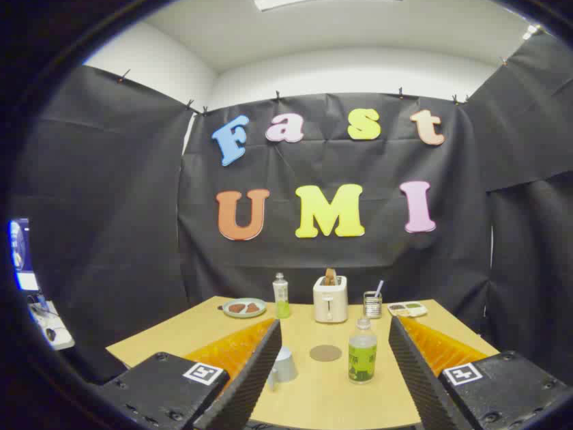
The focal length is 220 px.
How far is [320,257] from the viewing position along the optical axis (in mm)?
1047

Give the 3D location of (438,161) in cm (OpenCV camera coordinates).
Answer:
(77.9, -35.2, 93.4)

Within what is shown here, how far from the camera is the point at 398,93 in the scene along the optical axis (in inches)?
42.85

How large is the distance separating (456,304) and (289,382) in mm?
971

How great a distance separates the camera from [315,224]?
1.097 metres

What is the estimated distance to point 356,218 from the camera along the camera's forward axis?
1.044 meters

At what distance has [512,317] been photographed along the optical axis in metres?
0.488

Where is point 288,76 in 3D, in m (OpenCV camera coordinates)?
(-0.076, -1.253, 1.401)

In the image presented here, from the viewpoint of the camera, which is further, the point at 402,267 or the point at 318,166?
the point at 318,166

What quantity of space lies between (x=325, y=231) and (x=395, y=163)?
0.553m

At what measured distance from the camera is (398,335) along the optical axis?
10.5 cm

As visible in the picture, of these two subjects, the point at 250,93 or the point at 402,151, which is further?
the point at 250,93

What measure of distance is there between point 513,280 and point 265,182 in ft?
4.687

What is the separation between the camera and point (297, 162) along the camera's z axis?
117.1 centimetres

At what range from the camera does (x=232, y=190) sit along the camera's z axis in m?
1.243

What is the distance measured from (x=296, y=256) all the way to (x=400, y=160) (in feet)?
2.595

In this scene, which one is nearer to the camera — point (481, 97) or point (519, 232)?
point (519, 232)

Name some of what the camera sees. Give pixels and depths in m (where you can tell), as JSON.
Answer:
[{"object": "pale cup", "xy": [284, 364], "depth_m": 0.375}, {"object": "screen", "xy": [20, 253]}, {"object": "round brown coaster", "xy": [325, 353], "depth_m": 0.498}, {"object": "clear bottle", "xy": [363, 351]}, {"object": "small tray", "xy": [408, 309], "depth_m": 0.698}, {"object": "white toaster", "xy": [330, 299], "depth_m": 0.721}]
